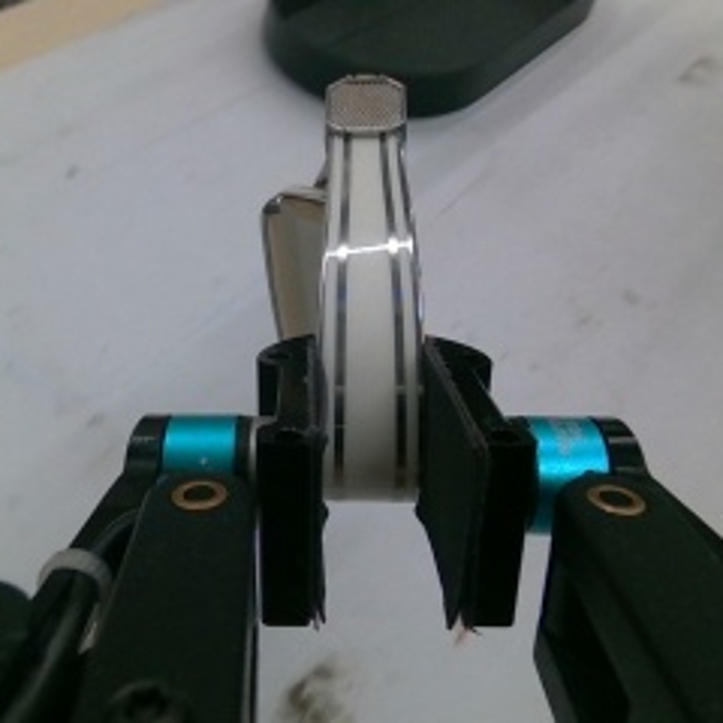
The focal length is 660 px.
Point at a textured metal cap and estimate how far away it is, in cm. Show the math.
Location: (369, 97)
Opposite edges: (326, 105), (405, 105)
Size in pixels = 405 − 326 = 79 px
Physical size ≈ 1.4 cm
Depth = focal length × physical size ÷ size in pixels = 660 × 1.4 ÷ 79 = 11.7 cm
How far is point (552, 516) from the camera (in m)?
0.078
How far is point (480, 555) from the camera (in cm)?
7.7
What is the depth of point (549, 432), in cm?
8.3
